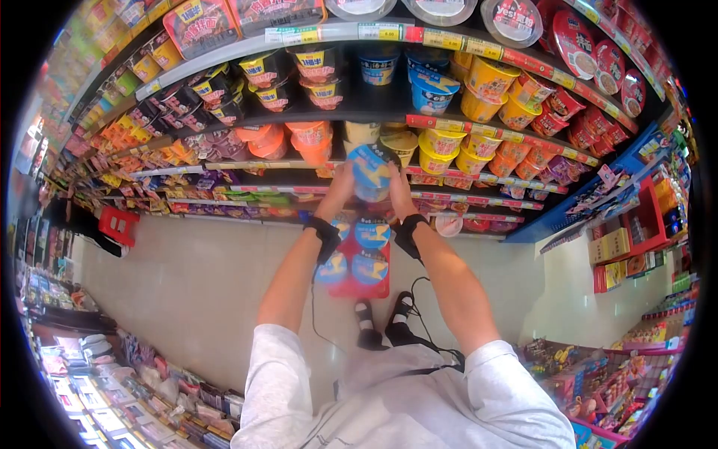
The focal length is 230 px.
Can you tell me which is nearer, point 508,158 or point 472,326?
point 472,326

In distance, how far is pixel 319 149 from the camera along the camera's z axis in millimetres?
744

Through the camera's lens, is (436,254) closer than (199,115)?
Yes

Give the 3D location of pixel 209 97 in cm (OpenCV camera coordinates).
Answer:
(-42.3, -35.3, 48.9)

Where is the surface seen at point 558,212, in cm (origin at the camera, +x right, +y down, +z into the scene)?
(121.1, -4.6, 97.9)

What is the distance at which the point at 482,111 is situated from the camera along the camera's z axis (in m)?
0.511

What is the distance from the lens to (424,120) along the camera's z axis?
589 millimetres

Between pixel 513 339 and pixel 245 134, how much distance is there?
84.57 inches

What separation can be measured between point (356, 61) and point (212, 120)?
1.719ft

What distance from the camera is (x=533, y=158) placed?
67.3 cm

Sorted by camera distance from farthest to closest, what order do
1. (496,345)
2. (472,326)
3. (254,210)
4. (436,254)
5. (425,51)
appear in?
(254,210), (425,51), (436,254), (472,326), (496,345)

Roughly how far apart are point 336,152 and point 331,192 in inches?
18.11

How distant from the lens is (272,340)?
0.252m

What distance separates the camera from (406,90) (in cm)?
62.3

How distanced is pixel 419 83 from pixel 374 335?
1.281 m

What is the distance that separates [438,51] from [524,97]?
0.976 feet

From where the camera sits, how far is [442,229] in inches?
53.11

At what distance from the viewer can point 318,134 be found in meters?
0.667

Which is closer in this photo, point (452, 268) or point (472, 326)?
point (472, 326)

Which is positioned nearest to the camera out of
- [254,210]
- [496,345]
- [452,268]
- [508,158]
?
[496,345]

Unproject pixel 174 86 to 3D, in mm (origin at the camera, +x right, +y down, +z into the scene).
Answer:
(-557, -406, 439)

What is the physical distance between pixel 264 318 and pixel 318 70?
52.2 cm

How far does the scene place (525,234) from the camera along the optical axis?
1.404 m
